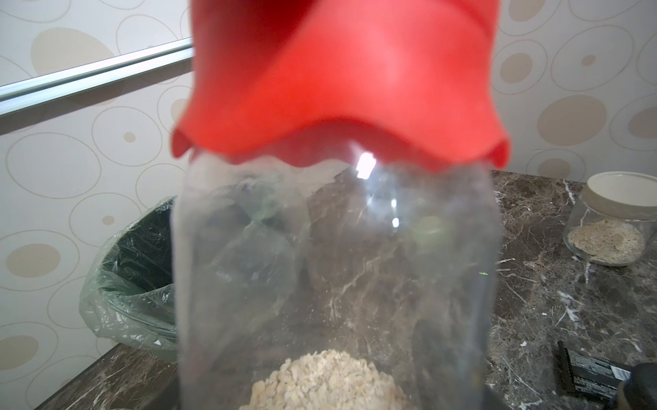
how much further is the point at x=582, y=163 than the point at x=132, y=258 from the cam

Approximately 24.8 centimetres.

how much further is the point at x=509, y=202 than the point at x=99, y=147 from the cam

Approximately 7.9 centimetres.

What's the distance between the point at x=66, y=302 and the point at x=99, y=147?

Approximately 28.6 centimetres.

